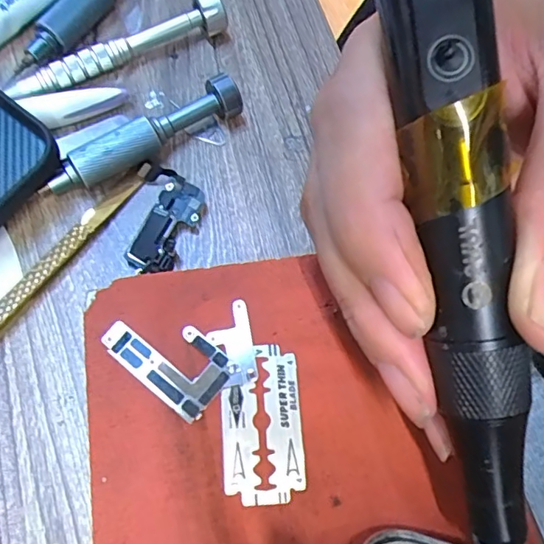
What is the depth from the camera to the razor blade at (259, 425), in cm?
15.0
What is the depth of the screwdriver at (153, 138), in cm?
21.7
